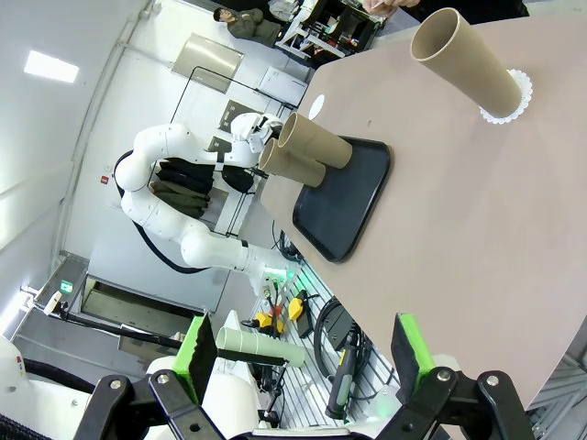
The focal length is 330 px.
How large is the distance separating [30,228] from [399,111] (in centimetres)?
401.8

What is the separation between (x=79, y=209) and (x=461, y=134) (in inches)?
190.68

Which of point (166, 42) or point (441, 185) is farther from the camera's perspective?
point (166, 42)

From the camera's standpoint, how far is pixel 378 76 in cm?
75.1

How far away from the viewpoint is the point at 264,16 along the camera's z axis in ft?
12.22

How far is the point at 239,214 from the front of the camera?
4.78 meters

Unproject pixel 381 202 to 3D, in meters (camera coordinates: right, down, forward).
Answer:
(0.160, -0.053, 0.601)

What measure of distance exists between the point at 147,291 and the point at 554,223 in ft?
15.90

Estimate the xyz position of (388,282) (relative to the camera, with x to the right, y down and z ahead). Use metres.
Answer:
(0.151, 0.084, 0.516)

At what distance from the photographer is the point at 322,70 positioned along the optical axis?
3.756ft

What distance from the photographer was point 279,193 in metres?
1.13

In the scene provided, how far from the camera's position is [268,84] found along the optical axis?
161.08 inches

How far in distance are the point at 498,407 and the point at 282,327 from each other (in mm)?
1071

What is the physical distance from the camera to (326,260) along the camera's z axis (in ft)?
2.32

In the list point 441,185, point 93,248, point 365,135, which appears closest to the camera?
point 441,185

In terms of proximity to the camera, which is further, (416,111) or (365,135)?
(365,135)

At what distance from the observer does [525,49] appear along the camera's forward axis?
0.36m

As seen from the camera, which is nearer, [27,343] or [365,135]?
[365,135]

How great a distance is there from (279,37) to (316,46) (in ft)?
2.16

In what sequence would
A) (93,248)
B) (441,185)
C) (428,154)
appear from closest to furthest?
(441,185)
(428,154)
(93,248)

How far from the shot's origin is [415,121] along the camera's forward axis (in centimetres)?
57.2

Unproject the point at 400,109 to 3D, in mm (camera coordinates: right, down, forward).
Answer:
(217, -249, 628)

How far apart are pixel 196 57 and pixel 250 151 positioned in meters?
3.67
